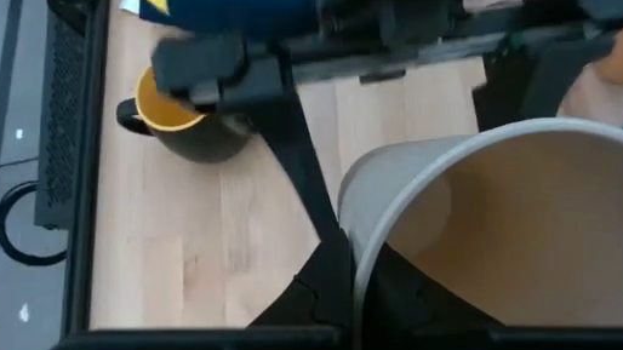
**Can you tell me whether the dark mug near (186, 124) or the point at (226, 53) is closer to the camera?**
the point at (226, 53)

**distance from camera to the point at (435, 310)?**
6.2 cm

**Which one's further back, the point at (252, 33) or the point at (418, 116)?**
the point at (252, 33)

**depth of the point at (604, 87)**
41.0 cm

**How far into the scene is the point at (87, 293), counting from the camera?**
44.1 cm

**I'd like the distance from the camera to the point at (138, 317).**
42.9 cm

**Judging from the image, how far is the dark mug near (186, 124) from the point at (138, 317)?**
22.9 cm

